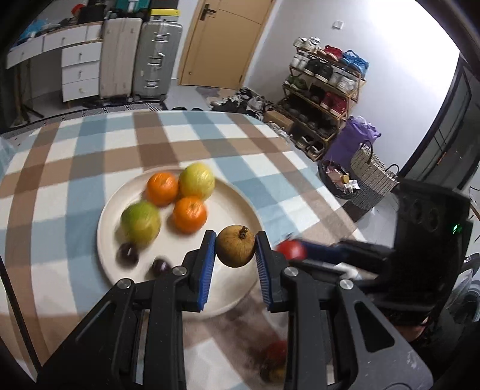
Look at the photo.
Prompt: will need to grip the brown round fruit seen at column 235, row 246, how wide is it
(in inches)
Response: 1.0 inches.

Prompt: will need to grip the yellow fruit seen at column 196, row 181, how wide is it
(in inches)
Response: 1.9 inches.

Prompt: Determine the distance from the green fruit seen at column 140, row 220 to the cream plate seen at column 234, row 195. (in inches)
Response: 5.4 inches.

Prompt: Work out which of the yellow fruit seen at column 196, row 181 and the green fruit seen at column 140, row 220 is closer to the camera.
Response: The green fruit.

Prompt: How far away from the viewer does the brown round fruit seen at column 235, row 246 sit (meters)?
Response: 0.110 meters.

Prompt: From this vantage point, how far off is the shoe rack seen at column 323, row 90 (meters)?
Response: 1.325 meters.

